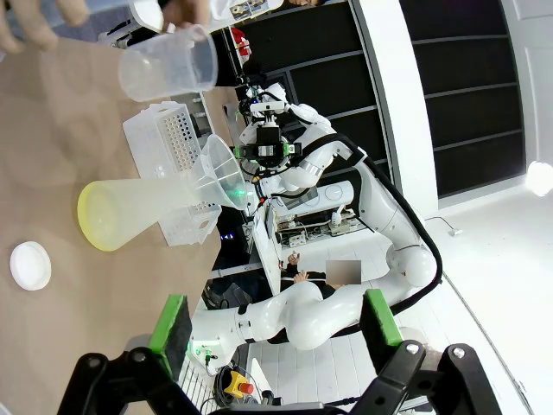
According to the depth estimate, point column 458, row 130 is 4.17m from the camera.
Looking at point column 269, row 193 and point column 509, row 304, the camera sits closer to point column 269, row 193.
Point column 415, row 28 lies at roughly 3.56m from the camera.
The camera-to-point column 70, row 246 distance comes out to 0.34m.
